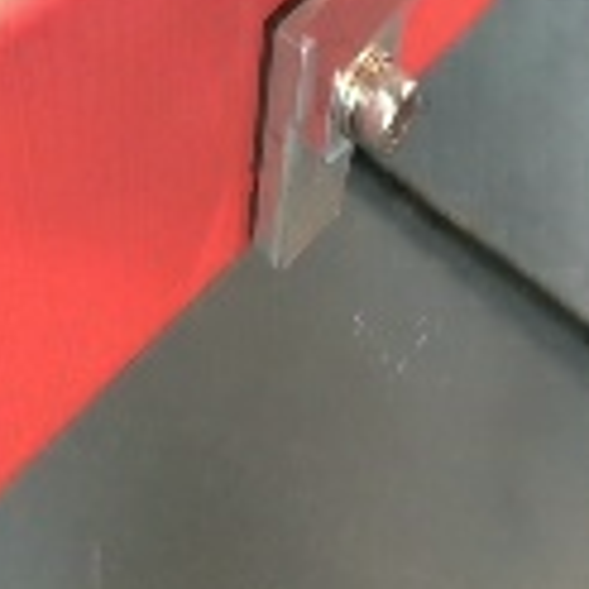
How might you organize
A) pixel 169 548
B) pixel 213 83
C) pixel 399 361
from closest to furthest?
pixel 213 83, pixel 169 548, pixel 399 361

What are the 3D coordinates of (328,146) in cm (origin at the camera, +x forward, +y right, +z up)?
(14.0, 0.6, 2.0)

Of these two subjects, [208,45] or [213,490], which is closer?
[208,45]

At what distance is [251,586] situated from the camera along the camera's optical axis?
0.248 m

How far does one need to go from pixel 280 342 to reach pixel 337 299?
29mm

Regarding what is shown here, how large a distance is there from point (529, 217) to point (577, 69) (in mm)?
46

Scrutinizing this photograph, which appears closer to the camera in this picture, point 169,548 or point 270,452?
point 169,548

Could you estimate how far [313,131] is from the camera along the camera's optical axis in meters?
0.134

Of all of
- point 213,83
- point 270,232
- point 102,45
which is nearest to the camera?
point 102,45

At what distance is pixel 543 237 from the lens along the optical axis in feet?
1.018

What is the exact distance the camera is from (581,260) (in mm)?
305

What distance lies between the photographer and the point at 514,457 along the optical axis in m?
0.285

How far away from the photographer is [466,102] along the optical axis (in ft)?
1.053

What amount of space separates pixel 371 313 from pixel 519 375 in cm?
5.8

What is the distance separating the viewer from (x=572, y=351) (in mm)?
310

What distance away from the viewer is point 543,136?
311 millimetres

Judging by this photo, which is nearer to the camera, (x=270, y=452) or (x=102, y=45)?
(x=102, y=45)

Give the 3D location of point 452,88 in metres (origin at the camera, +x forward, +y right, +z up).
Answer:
(0.323, 0.064, 0.064)

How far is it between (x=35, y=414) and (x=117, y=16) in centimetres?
5.2

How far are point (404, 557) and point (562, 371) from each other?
0.299 ft

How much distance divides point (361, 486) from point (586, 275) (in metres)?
0.109

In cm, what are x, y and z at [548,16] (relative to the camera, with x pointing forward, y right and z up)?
(31.1, 9.8, 8.2)

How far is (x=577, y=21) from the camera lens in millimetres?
307
